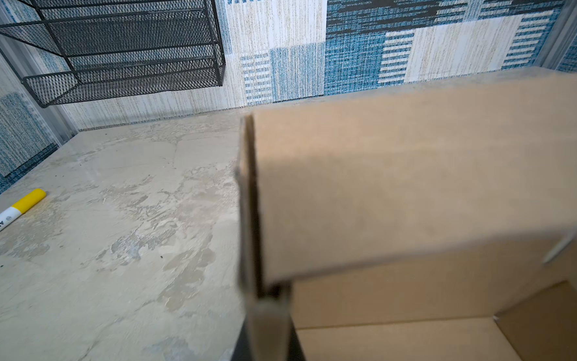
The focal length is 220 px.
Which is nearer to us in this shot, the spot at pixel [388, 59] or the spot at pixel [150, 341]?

the spot at pixel [150, 341]

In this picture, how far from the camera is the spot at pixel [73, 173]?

About 32.9 cm from the camera.

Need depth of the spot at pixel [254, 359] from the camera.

6.0 cm or so.

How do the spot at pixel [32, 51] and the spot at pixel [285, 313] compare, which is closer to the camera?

the spot at pixel [285, 313]

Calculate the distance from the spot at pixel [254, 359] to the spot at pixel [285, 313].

My estimate is 1.8 cm.

